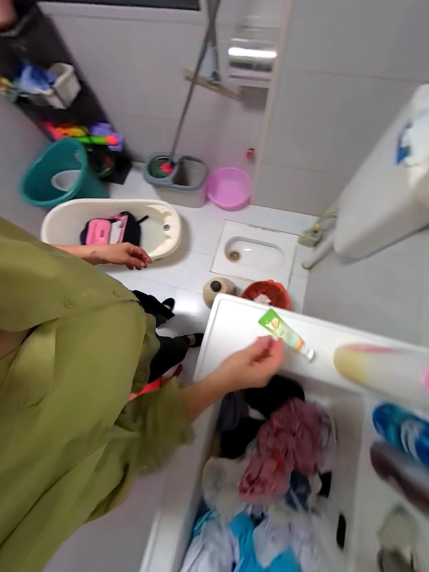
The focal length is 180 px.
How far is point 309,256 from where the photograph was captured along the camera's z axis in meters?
1.310

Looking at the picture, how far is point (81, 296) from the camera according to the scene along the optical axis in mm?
238

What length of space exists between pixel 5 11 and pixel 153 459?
69.49 inches

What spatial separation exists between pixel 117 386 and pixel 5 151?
1.838 meters

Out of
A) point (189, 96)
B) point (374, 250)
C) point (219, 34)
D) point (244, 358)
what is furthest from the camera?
point (189, 96)

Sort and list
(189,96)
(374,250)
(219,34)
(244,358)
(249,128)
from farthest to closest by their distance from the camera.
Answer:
(249,128) > (189,96) > (219,34) > (374,250) > (244,358)

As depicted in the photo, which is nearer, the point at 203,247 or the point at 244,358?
the point at 244,358

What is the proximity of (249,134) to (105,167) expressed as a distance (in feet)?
3.761

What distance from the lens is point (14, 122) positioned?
111.9cm

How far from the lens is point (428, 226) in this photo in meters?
0.479

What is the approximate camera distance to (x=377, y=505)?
1.288 ft

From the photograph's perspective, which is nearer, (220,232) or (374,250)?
(374,250)

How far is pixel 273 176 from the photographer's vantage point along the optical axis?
4.357 ft

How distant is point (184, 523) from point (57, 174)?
2009 mm

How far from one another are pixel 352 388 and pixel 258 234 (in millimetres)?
1233

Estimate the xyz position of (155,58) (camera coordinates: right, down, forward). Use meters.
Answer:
(-0.301, -1.150, 0.928)

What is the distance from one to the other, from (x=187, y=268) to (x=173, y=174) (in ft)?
2.172

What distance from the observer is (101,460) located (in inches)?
8.77

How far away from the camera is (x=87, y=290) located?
0.251m

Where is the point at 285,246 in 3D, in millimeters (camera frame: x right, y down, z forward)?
(537, -300, 1388)

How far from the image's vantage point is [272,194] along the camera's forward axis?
4.598ft

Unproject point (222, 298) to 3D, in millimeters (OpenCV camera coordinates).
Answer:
(21, 31, 451)

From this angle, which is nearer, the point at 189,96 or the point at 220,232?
the point at 189,96
